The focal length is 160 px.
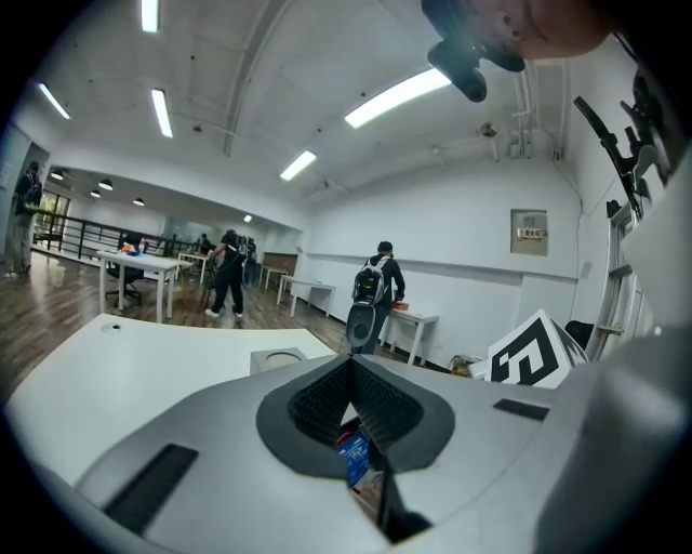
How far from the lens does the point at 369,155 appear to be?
252.9cm

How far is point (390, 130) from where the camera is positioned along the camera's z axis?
1899mm

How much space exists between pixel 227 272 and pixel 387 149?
319.7 cm

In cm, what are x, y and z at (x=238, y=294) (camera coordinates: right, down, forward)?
(-176.4, 31.5, 231.7)

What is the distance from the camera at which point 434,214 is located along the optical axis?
2133mm

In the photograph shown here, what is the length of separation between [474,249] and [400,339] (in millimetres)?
1636

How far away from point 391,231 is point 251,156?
3.612 metres

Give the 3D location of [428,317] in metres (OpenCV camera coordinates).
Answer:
(0.932, 0.497, 1.775)

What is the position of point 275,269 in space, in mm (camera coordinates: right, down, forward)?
(-2430, -172, 5121)

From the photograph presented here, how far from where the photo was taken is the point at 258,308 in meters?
2.960

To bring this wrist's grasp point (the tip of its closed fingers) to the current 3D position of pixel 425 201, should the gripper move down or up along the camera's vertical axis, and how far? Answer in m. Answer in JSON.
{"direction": "up", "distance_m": 1.174}

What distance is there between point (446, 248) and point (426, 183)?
3.667 feet

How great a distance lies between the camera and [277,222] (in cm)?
408.7

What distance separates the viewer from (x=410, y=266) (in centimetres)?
240.8

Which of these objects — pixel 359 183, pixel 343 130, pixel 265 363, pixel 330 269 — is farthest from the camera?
pixel 330 269

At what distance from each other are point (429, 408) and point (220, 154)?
4.986 meters

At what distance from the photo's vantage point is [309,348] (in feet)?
1.724

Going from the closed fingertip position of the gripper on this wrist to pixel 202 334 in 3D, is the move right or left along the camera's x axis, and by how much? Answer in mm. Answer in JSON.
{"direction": "left", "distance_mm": 458}

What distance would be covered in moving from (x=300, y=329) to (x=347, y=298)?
2614 millimetres

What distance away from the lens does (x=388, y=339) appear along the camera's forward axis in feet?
8.201

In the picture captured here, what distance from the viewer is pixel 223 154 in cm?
276.3

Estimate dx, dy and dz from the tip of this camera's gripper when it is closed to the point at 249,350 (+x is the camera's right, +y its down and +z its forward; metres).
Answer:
(-0.299, 0.165, 0.300)

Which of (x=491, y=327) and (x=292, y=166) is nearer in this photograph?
(x=491, y=327)

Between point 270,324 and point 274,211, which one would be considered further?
point 274,211

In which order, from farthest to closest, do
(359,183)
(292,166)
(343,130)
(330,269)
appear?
(330,269) > (359,183) > (292,166) > (343,130)

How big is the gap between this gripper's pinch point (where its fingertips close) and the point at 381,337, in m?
2.732

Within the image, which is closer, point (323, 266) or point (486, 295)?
point (486, 295)
